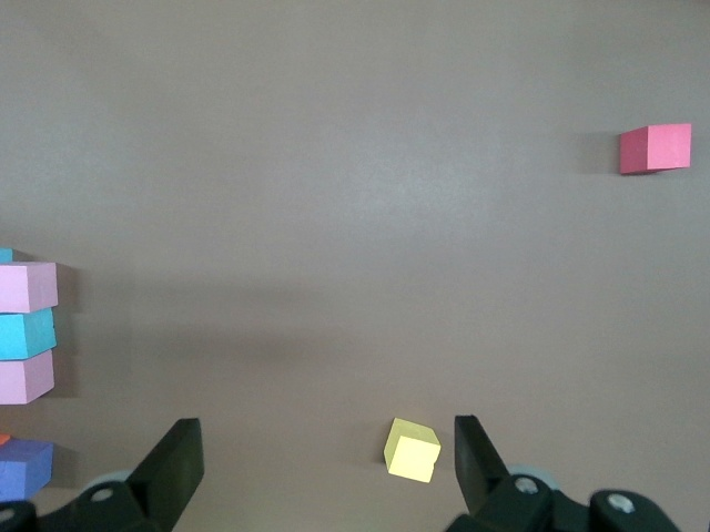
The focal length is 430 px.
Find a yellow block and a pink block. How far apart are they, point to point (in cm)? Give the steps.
Yellow block: pixel (412, 451), depth ~ 61.0 cm
Pink block: pixel (655, 149), depth ~ 58.5 cm
Difference in the image plane ~ 54.0 cm
Depth difference = 61.0 - 58.5 = 2.5 cm
Straight-line distance = sqrt(difference in the image plane**2 + depth difference**2) = sqrt(54.0**2 + 2.5**2) = 54.1 cm
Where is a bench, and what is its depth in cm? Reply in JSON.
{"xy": [333, 166], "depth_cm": 62.1}
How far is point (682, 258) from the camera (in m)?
0.659
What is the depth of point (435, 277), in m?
0.645
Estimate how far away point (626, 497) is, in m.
0.095
